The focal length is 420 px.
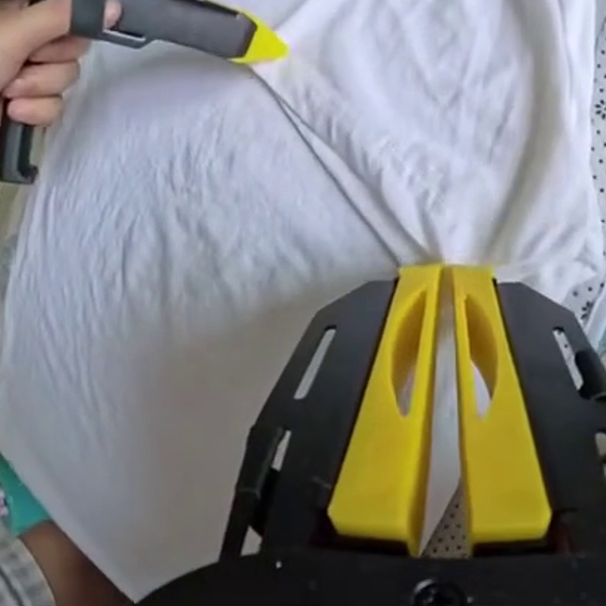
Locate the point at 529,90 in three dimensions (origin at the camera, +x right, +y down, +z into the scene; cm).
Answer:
(9.4, -9.6, 15.0)

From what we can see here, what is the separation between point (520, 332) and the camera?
0.082m

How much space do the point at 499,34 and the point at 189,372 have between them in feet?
0.801

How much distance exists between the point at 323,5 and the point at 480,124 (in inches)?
4.87

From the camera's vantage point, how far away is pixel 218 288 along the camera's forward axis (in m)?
0.236

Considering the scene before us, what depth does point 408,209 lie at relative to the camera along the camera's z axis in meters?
0.179

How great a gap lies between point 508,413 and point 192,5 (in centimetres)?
21.8

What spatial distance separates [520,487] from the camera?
5.7 centimetres

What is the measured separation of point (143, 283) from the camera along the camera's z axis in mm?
271

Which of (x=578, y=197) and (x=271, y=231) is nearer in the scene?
(x=578, y=197)

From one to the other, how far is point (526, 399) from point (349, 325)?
4.4cm

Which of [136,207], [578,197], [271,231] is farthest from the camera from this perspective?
[136,207]

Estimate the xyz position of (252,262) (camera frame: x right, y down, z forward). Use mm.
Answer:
(-27, -21, 223)

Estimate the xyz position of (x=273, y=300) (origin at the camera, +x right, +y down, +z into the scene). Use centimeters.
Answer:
(-1.5, -0.1, 21.6)

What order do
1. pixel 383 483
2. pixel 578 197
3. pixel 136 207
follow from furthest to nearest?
pixel 136 207, pixel 578 197, pixel 383 483

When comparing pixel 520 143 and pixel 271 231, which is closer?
pixel 520 143

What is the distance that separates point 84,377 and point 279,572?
0.307 meters

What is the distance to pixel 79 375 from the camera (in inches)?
12.40

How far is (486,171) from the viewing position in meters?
0.161

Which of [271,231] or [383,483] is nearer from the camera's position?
[383,483]

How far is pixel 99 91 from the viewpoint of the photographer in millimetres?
326

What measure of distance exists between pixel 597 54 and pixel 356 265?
0.154 metres

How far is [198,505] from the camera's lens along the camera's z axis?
25.0 cm
